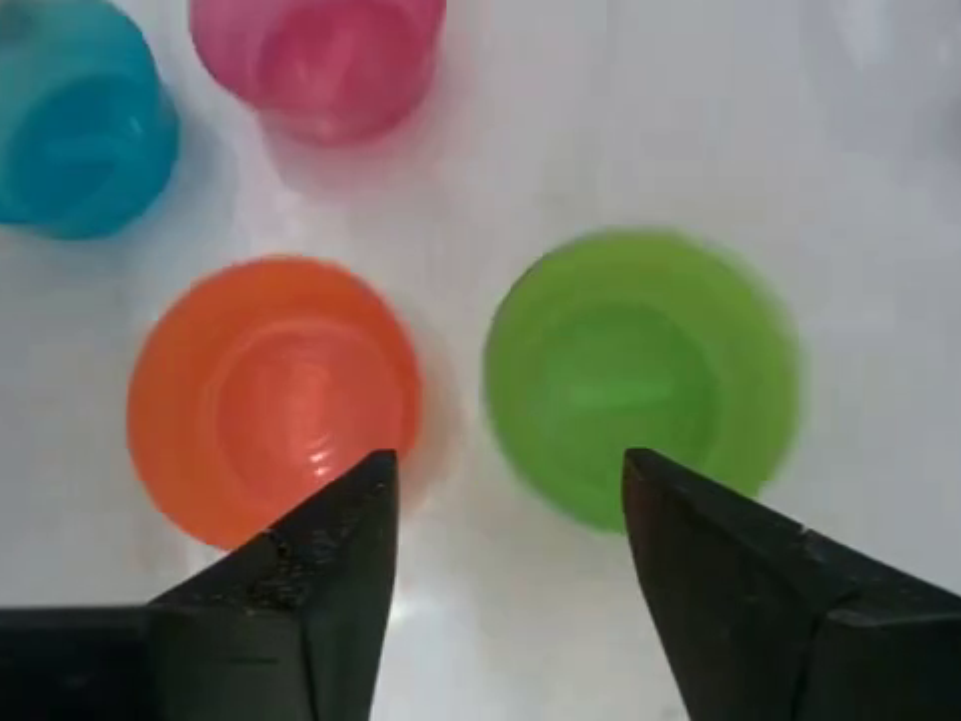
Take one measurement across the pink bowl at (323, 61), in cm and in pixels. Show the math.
Actual size ~ 10.5 cm
Opposite edges: (211, 72), (431, 72)
Apparent size = 431 - 211 = 220 px
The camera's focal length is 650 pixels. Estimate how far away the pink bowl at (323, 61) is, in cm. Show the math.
Distance from the camera = focal length * actual size / apparent size = 650 * 10.5 / 220 = 31.0 cm
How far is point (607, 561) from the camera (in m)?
0.28
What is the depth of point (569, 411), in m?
0.28
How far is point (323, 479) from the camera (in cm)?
28.8
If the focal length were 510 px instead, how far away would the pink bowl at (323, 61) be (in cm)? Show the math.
Distance from the camera = focal length * actual size / apparent size = 510 * 10.5 / 220 = 24.3 cm
